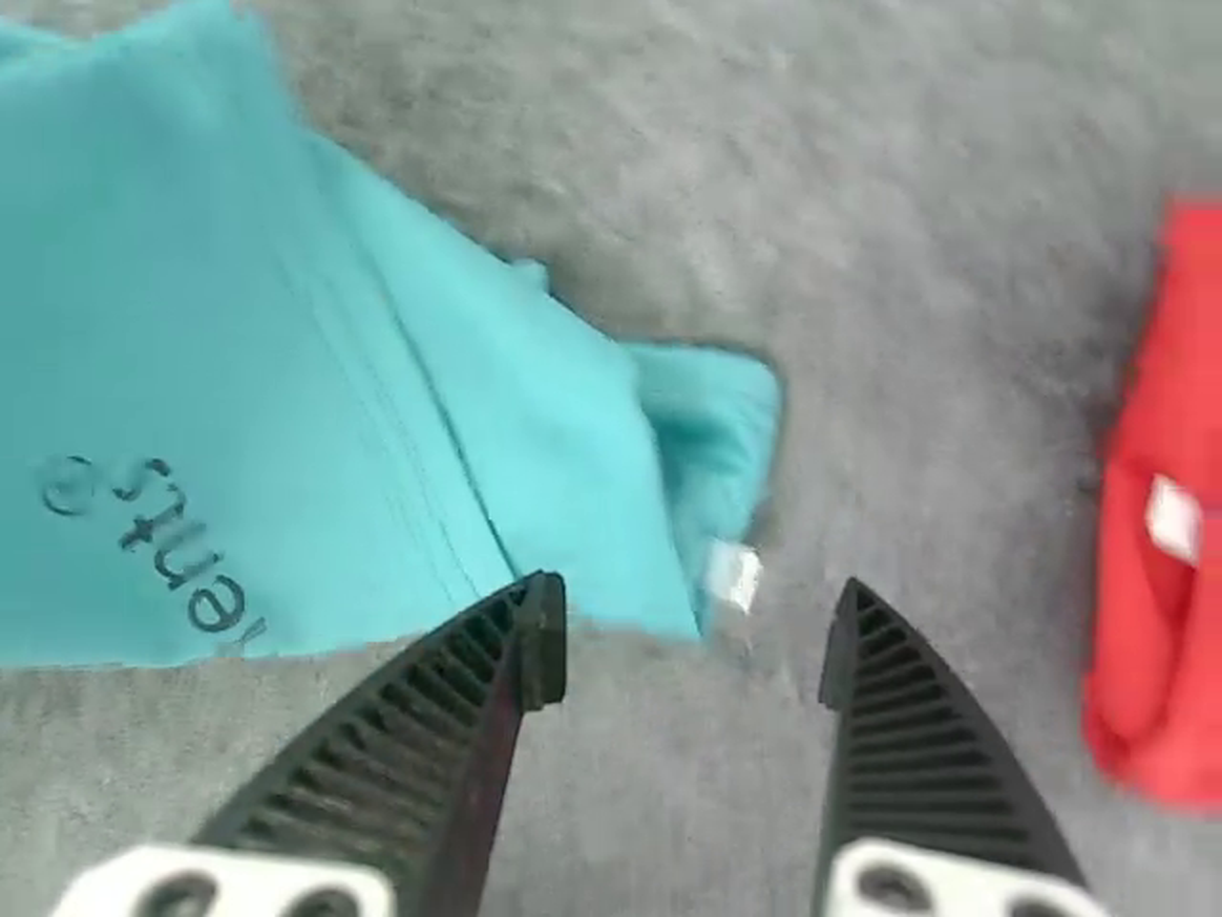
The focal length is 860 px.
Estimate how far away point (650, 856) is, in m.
0.265
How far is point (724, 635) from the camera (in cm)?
25.5
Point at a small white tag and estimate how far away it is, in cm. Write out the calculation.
Pixel: (1173, 511)
Opposite edges: (1173, 482), (1173, 554)
Apparent span = 554 - 482 = 72 px
True span: about 2.0 cm
Distance = focal length * true span / apparent span = 860 * 2.0 / 72 = 23.9 cm
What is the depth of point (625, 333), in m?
0.240
